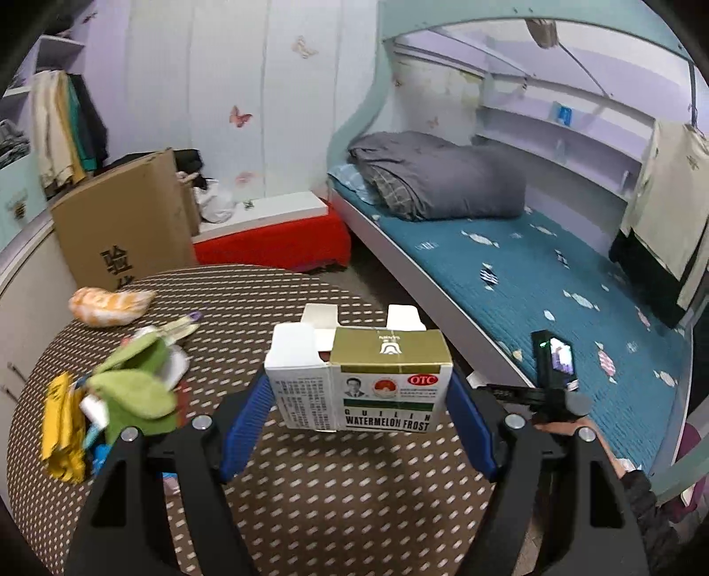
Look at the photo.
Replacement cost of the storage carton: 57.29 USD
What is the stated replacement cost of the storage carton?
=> 57.29 USD
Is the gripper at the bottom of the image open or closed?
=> Open, around a small box
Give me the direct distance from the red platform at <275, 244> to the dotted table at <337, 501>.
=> Around 125 cm
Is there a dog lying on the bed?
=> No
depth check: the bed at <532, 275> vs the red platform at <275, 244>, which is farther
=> The red platform
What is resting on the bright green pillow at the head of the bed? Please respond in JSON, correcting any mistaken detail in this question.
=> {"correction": "There is no bright green pillow at the head of the bed; the large bedding item there is dark grey."}
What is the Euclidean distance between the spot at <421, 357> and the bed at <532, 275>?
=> Around 100 cm
